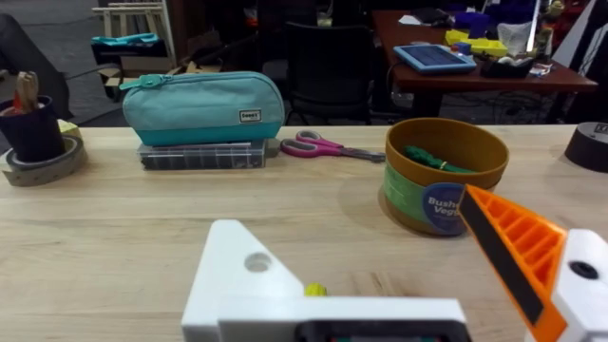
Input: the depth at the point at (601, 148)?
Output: 53 centimetres
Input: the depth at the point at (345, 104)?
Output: 191 centimetres
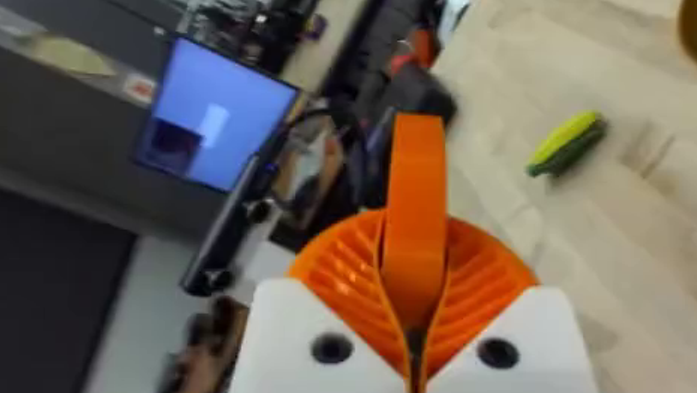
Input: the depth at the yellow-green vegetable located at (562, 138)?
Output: 54 centimetres
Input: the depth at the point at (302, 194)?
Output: 193 centimetres
